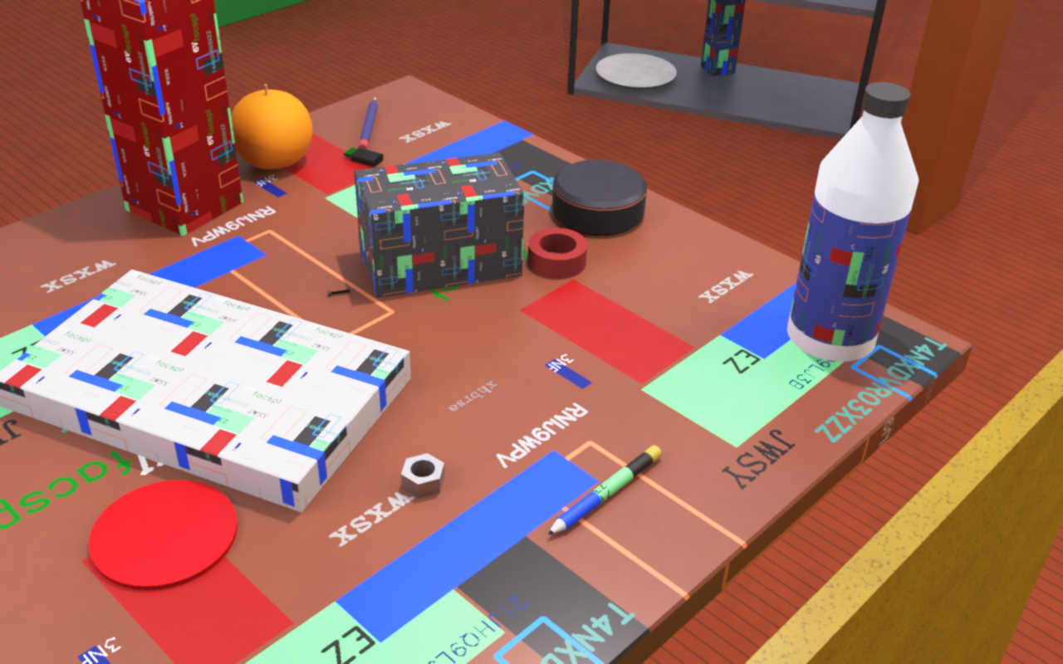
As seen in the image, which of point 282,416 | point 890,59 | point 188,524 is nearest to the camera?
point 188,524

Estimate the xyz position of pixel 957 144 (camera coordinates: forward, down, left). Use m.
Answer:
(2.309, -0.379, -0.864)

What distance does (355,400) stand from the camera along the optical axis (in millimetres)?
788

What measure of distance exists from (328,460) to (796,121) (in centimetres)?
221.8

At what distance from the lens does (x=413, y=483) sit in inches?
29.43

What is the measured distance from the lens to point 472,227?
3.016 ft

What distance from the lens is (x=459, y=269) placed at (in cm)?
94.0

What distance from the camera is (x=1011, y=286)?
7.334 ft

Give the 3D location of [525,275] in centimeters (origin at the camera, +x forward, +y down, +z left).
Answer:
(96.5, -4.8, 0.5)

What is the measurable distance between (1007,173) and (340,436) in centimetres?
224.9

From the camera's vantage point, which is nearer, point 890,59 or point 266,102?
point 266,102

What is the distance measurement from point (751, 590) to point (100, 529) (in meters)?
1.089

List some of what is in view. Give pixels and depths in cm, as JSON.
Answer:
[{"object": "coaster", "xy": [163, 534], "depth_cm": 71.6}, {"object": "bottle", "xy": [855, 232], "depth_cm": 81.3}]

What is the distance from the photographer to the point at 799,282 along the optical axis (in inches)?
34.50

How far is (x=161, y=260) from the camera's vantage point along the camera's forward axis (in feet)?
3.177

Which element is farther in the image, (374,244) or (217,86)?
(217,86)

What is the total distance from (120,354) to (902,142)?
57.4 cm

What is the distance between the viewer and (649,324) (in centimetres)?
91.4
